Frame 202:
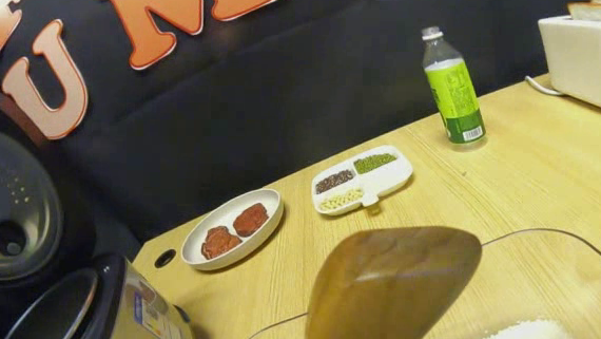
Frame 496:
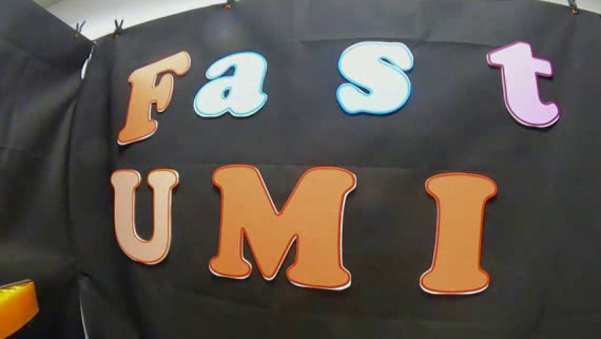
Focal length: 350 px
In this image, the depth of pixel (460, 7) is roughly 33 inches.
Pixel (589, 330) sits 20 inches from the camera.
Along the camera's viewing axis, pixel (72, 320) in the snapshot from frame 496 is 33 inches out.
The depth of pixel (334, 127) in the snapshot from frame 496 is 32 inches.
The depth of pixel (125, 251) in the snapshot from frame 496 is 35 inches.
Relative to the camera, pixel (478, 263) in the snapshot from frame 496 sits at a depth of 25 inches.
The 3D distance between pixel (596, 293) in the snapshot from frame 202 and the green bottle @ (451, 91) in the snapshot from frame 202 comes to 14 inches.
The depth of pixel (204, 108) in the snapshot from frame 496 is 35 inches.
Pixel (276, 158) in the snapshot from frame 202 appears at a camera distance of 29 inches.
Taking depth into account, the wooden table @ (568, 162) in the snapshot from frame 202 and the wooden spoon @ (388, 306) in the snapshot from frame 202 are 15 inches apart.
